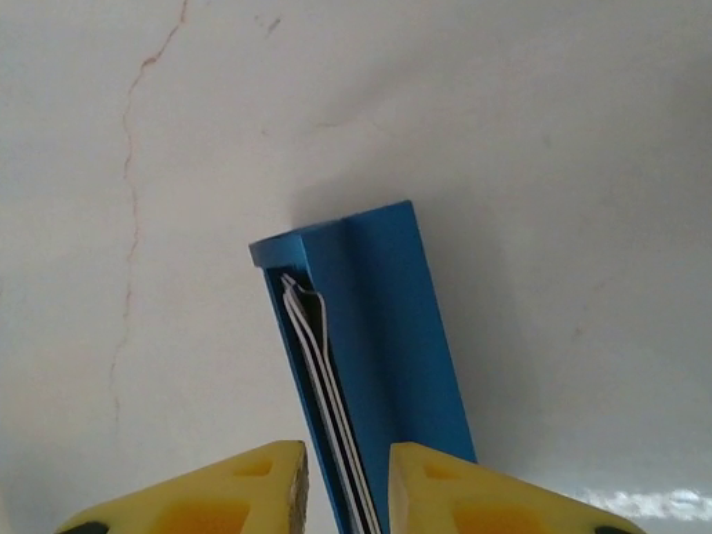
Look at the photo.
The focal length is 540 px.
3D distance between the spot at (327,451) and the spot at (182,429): 0.12m
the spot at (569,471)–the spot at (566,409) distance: 0.02m
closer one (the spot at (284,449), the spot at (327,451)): the spot at (284,449)
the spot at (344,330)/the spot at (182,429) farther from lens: the spot at (182,429)
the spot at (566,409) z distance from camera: 0.14m
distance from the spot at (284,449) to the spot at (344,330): 0.05m
